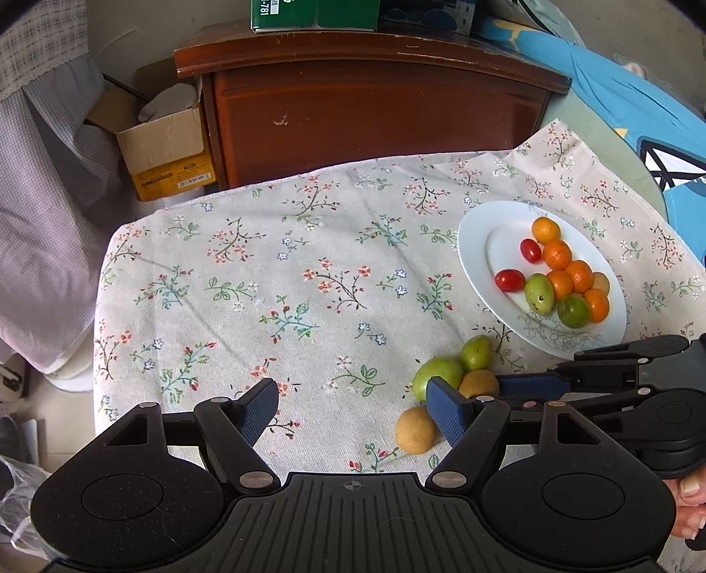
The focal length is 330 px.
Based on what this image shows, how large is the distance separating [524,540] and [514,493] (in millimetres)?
13

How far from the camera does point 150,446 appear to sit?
6.4 centimetres

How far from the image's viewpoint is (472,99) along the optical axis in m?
0.331

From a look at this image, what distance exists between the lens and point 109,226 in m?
0.385

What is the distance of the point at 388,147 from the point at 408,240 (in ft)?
0.466

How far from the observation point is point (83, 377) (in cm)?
45.2

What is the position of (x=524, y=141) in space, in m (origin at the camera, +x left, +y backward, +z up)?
(-0.261, -0.412, 0.250)

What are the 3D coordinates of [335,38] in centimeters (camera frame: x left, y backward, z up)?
(1.7, -22.2, 23.8)

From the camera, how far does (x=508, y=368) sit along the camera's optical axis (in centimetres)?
23.2

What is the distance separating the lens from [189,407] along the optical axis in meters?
0.193

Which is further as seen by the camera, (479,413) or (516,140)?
(516,140)

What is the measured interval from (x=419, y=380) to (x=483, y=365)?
49mm

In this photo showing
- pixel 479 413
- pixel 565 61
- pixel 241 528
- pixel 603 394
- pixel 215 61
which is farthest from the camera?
pixel 565 61

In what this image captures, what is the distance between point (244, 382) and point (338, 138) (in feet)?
0.892

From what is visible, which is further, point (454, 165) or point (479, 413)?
point (454, 165)

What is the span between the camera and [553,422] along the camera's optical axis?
0.077 m

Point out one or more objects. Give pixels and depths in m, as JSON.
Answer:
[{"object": "dark wooden cabinet", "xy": [375, 110], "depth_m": 0.316}]

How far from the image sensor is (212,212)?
300 millimetres
